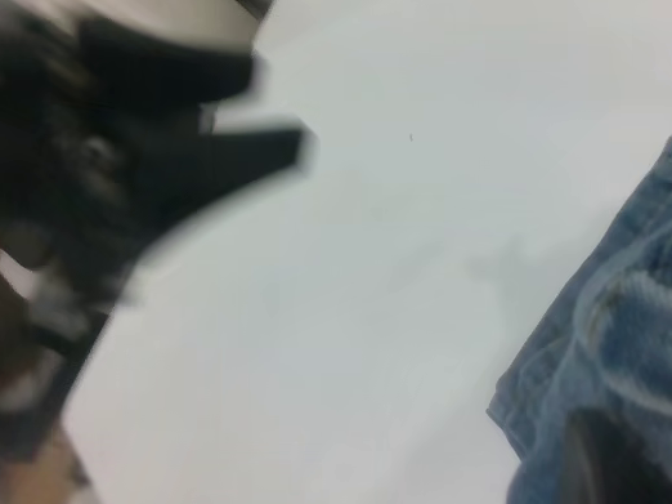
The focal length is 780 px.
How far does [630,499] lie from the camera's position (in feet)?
0.311

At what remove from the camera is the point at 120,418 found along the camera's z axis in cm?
86.9

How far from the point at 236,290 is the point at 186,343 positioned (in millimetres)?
86

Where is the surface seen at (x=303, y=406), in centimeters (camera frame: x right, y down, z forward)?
(-2.7, 12.6, 63.7)

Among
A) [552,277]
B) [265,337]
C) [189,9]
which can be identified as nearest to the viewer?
[552,277]

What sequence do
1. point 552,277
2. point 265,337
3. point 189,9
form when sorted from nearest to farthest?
point 552,277 < point 265,337 < point 189,9

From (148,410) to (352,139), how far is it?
1.161ft

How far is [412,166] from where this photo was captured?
0.659 metres

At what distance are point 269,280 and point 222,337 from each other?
0.078 meters

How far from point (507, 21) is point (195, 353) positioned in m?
0.439

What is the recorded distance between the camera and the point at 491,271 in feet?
1.776

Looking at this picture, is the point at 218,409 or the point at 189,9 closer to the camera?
the point at 218,409

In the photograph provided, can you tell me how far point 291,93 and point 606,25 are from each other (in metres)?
0.407

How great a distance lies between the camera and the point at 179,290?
889mm

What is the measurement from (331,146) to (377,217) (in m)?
0.135

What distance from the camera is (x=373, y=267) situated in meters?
0.643

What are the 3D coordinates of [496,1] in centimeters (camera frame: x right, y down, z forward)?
(13.7, -21.4, 67.0)

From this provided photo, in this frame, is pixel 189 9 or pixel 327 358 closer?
pixel 327 358

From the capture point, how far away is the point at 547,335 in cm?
47.3

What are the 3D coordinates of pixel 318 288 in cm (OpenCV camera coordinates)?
(-1.5, 3.2, 68.9)

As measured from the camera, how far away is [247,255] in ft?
2.646

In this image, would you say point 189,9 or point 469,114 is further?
point 189,9

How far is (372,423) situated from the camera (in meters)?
0.569
